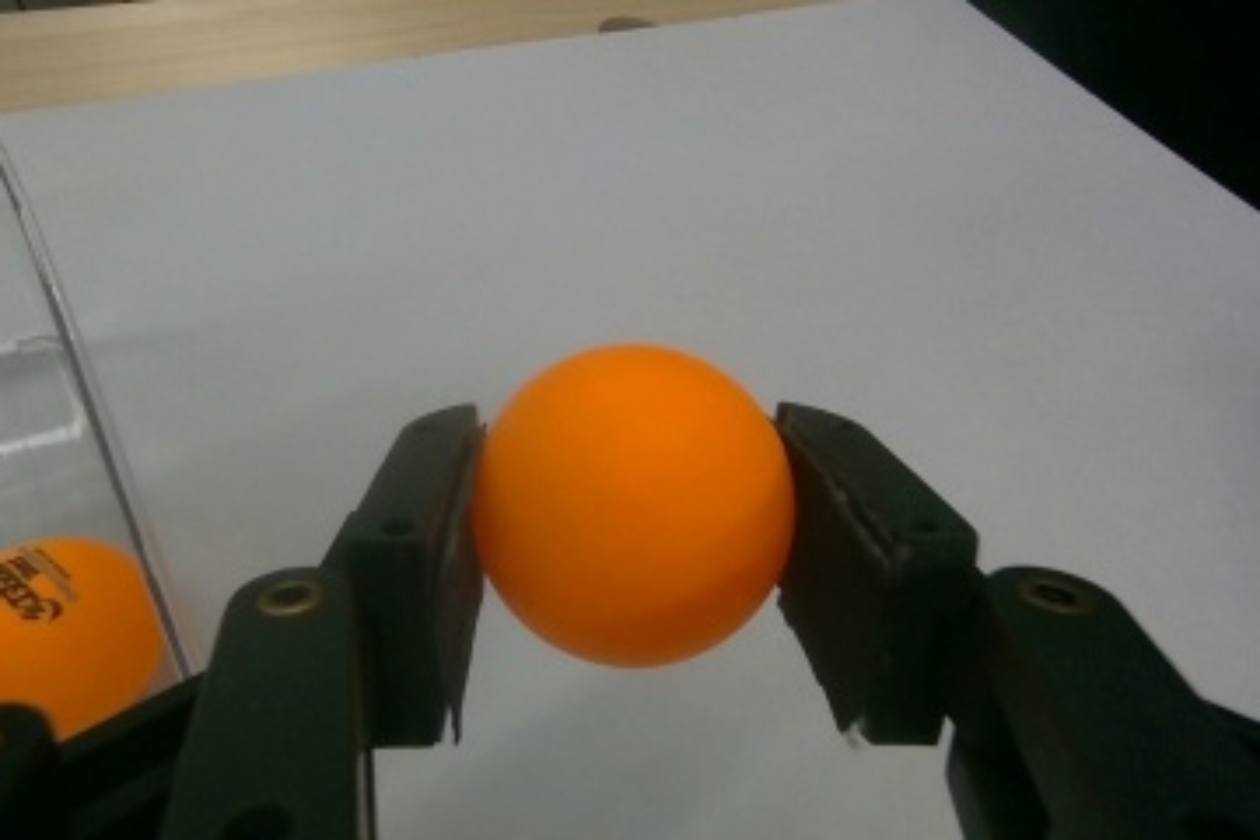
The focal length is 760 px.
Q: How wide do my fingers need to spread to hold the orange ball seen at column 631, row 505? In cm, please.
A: 3.5
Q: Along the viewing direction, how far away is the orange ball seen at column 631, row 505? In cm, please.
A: 7.0
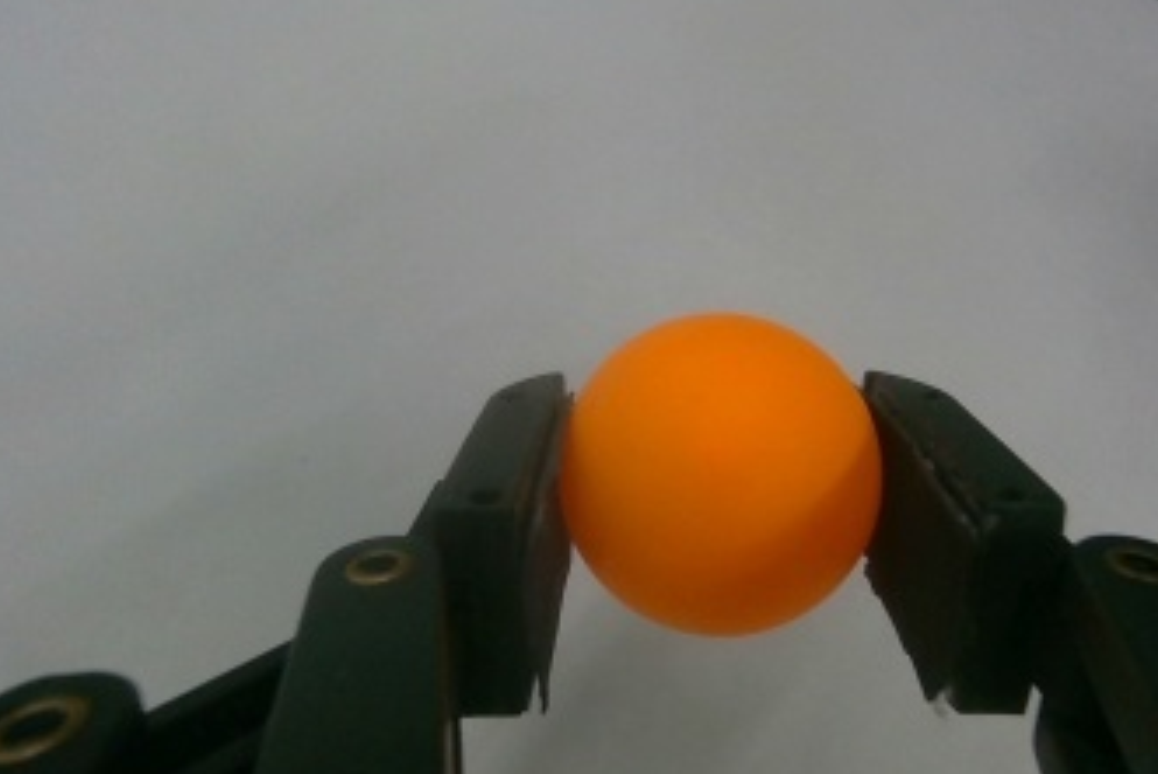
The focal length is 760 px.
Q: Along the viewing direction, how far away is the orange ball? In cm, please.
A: 7.0
